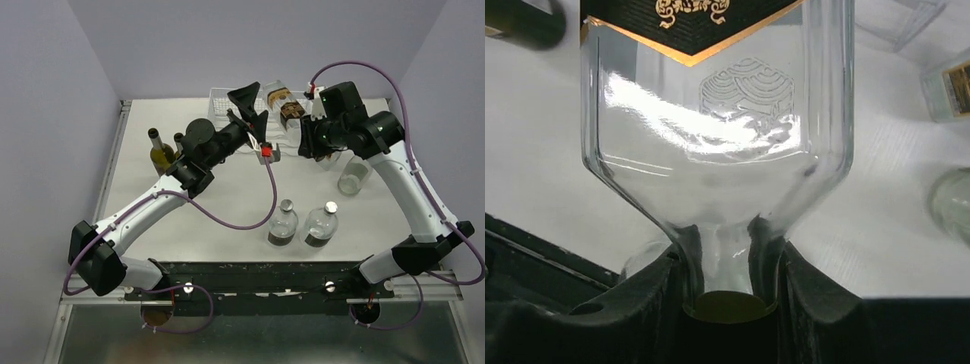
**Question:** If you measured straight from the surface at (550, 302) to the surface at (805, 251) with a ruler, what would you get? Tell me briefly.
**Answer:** Best guess: 36.6 centimetres.

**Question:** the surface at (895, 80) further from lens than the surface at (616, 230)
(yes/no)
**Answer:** No.

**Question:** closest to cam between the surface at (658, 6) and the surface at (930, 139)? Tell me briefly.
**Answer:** the surface at (658, 6)

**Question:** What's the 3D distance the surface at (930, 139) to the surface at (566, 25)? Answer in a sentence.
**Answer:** My estimate is 46.3 centimetres.

